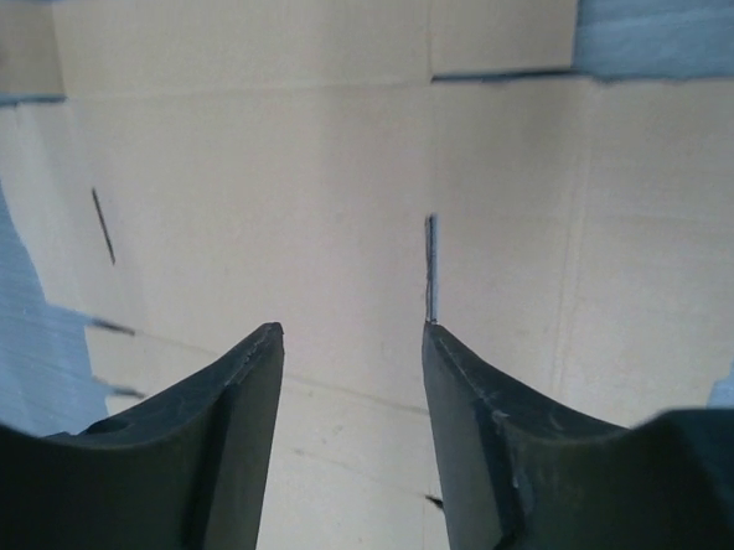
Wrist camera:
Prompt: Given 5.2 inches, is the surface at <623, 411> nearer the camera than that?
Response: No

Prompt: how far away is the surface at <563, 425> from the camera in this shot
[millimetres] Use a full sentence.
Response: Relative to the camera, the surface at <563, 425> sits at a depth of 71 millimetres.

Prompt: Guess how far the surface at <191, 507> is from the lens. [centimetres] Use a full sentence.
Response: The depth of the surface at <191, 507> is 6.9 centimetres.

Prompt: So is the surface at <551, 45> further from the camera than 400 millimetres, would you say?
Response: No

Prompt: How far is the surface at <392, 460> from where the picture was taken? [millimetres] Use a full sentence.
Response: The surface at <392, 460> lies at roughly 316 millimetres from the camera.

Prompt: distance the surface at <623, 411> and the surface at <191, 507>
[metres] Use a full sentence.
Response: The surface at <623, 411> and the surface at <191, 507> sit about 0.224 metres from each other.

